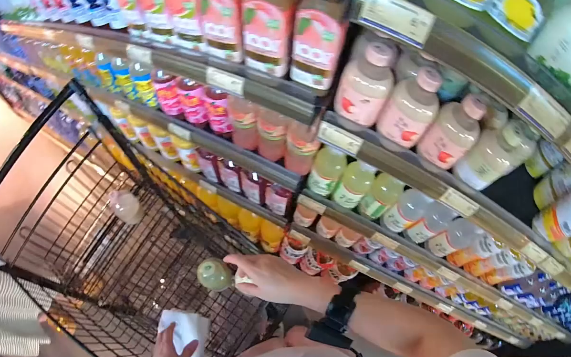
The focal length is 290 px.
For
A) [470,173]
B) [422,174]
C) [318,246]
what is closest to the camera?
[470,173]

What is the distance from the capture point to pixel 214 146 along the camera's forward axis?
65.1 centimetres

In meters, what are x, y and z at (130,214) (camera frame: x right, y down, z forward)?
(-0.389, 0.088, 0.661)

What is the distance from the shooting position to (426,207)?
544 mm

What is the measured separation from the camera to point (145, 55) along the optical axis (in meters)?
0.45

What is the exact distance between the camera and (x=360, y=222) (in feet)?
2.08

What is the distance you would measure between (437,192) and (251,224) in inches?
29.25

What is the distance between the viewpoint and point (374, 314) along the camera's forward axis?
35.5 centimetres

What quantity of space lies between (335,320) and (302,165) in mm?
323

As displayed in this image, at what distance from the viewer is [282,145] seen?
0.59 meters

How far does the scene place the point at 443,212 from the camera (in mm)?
535

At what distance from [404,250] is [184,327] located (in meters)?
0.55

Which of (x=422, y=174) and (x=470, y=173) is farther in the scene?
(x=422, y=174)

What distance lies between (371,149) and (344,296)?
21.7cm

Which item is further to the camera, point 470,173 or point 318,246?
point 318,246

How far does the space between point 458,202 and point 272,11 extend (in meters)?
0.38

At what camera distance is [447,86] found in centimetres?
43.3

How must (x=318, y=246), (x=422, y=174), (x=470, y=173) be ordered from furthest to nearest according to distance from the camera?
(x=318, y=246) → (x=422, y=174) → (x=470, y=173)

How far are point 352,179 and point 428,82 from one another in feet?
0.98

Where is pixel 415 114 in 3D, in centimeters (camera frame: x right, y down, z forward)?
(17.4, -8.7, 35.6)

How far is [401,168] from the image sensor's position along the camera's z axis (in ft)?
1.38

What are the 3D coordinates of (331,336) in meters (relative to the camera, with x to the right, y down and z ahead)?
(0.073, 0.231, 0.386)

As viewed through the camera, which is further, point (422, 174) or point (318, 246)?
point (318, 246)
